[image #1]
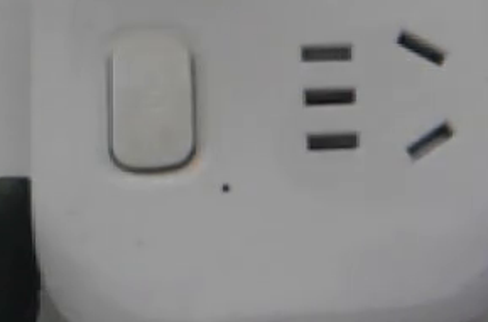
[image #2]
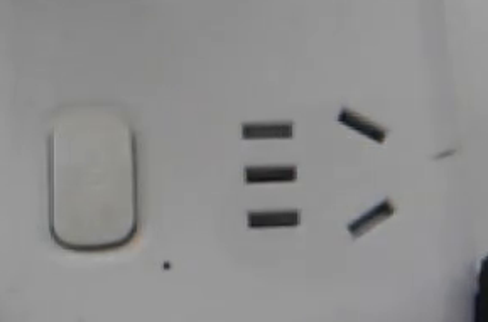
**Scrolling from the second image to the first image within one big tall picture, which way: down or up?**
down

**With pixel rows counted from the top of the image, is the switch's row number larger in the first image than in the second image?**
no

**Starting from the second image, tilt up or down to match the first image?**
down

